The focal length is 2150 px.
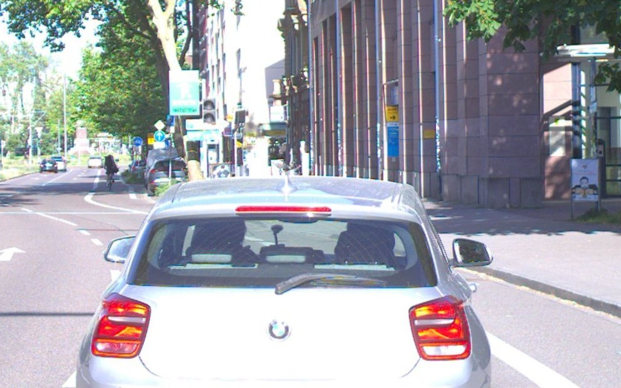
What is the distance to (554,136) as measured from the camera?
51972mm

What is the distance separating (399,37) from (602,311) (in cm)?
5289

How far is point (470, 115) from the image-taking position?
5950 centimetres

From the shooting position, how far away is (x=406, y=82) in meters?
74.4

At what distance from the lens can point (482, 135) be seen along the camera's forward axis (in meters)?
55.9

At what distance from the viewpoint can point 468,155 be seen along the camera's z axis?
59528mm

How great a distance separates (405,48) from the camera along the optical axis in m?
74.4

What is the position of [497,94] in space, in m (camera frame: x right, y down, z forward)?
(4.87, -2.56, 55.78)

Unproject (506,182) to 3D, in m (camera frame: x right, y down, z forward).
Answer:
(4.75, -0.28, 52.03)

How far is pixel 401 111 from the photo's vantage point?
74.4 metres

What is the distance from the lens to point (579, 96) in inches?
2334

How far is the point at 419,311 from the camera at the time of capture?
839 cm

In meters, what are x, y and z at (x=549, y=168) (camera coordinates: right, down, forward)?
(5.79, -0.60, 51.95)

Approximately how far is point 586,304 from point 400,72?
51969 mm
